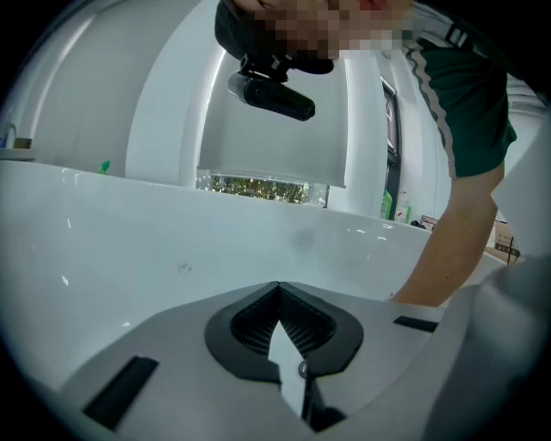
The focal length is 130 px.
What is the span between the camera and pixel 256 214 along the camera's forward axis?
31.1 centimetres

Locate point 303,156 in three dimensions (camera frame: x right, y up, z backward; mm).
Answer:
(125, 301, -567)

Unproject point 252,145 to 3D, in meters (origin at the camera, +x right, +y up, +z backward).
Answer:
(-0.099, 0.309, -0.491)

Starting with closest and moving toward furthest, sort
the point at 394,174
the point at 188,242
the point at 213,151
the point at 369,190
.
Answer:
the point at 188,242
the point at 213,151
the point at 369,190
the point at 394,174

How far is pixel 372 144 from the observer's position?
0.502m

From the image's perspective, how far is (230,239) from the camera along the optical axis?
30.7 centimetres

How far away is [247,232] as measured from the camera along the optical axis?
31.5 centimetres

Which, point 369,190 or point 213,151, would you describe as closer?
point 213,151

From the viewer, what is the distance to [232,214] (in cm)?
29.8

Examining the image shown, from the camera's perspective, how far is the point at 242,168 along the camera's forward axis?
49.8 centimetres

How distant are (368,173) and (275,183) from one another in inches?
22.18

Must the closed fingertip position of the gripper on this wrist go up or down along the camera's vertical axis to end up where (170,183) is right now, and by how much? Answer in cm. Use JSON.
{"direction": "up", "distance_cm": 15.9}

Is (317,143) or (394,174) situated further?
(394,174)

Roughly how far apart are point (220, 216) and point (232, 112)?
1.517 ft

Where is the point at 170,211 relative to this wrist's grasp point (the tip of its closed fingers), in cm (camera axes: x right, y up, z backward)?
(-25.6, 7.5, -14.3)

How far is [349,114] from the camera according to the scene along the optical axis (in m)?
0.574

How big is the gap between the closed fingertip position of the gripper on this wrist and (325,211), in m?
0.270

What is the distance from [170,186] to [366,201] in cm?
76.6

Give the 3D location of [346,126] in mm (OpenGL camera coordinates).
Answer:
(397, 539, -594)

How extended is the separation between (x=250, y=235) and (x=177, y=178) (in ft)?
0.888

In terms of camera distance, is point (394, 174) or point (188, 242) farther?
point (394, 174)

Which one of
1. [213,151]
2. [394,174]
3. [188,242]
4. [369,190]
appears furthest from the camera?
[394,174]

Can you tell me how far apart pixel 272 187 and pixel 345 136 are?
55.0cm

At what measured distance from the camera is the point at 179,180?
0.319 m

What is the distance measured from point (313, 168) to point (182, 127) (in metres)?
0.551

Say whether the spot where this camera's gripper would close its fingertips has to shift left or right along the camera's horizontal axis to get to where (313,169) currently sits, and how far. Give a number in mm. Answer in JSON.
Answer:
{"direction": "right", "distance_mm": 173}

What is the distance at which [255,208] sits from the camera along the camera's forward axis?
0.308 metres
